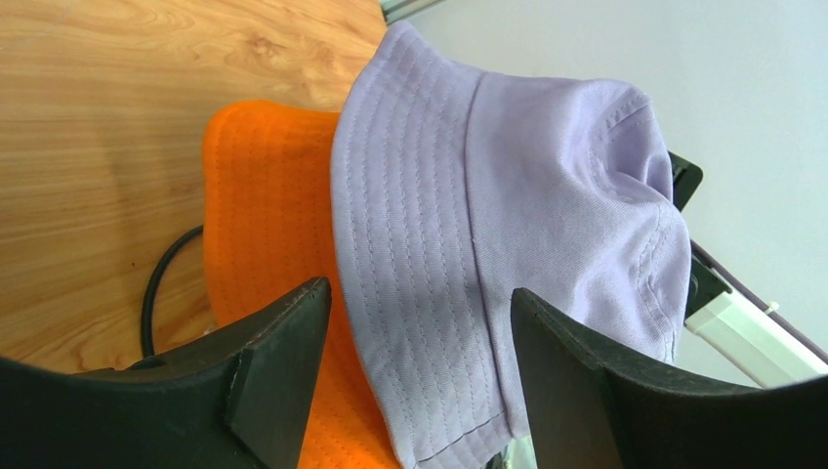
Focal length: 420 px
Should the camera swing right or left to carry the orange hat near column 269, row 141 away from the centre of the view?
=> right
If you're looking at the orange hat near column 269, row 141 in the image and want to look at the lavender hat near column 501, row 180 next, which way do you shift your gaze, left or right?
=> right
